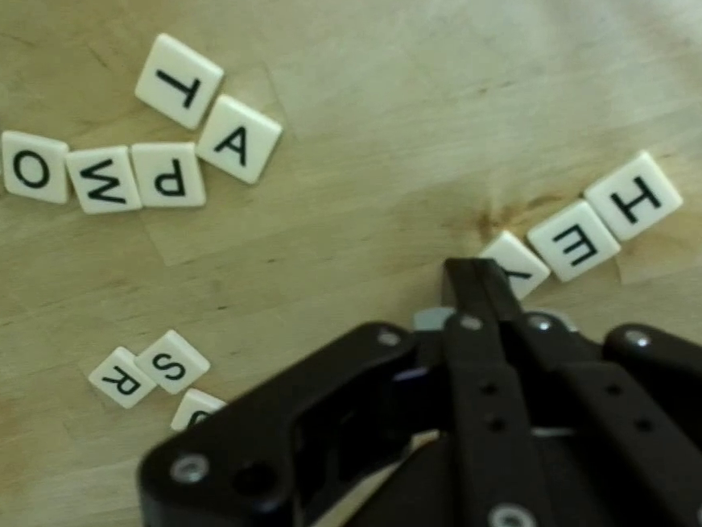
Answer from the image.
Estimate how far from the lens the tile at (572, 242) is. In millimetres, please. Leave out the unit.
164
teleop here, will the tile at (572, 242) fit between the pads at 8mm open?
No.
